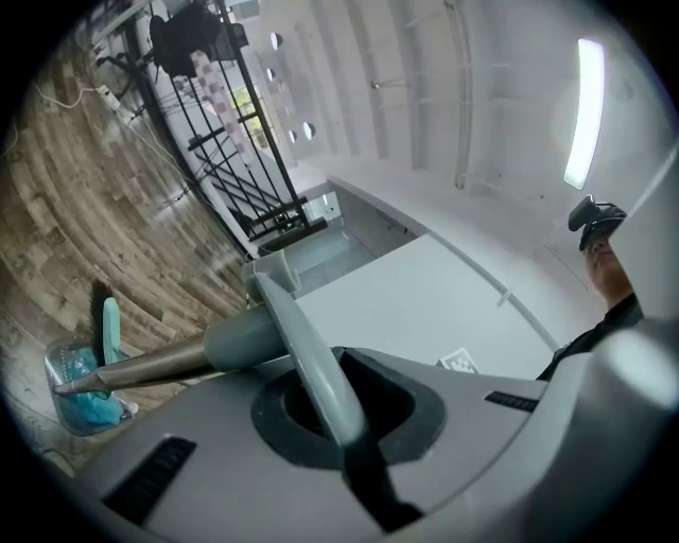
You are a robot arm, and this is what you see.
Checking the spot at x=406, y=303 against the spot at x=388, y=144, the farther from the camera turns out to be the spot at x=388, y=144.
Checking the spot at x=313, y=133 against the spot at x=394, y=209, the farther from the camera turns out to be the spot at x=313, y=133.
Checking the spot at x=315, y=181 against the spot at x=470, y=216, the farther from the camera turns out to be the spot at x=315, y=181.
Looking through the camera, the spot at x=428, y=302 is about 1.2 metres away.
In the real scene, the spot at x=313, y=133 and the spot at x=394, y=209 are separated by 4.0 metres, point to point.
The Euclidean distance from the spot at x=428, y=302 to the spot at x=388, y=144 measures 3.8 metres.
